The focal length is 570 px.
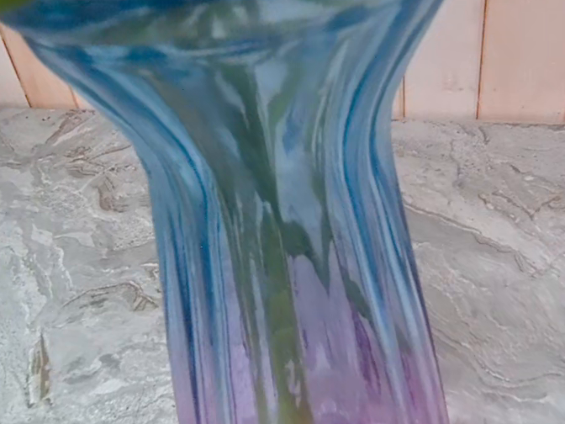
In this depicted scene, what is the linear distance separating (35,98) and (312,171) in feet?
1.988

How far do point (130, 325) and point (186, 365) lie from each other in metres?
0.192

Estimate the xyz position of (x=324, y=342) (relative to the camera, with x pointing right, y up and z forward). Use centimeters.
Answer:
(1.1, -3.3, 14.7)

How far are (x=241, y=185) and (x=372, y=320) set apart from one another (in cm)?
5.7

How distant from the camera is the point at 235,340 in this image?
145mm

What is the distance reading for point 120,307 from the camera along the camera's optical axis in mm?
355

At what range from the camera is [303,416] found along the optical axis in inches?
6.06

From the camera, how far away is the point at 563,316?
0.974 ft

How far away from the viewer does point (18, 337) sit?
13.70 inches

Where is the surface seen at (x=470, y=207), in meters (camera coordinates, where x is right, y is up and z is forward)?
(0.127, 0.002, 0.377)

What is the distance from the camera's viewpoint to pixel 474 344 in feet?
0.958

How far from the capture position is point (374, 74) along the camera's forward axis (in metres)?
0.116

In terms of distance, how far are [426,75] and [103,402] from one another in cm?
36.0

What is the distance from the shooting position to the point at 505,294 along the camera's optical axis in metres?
0.315

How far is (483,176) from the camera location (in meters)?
0.400

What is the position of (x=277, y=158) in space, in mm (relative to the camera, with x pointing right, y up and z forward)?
(-1, 10, 118)
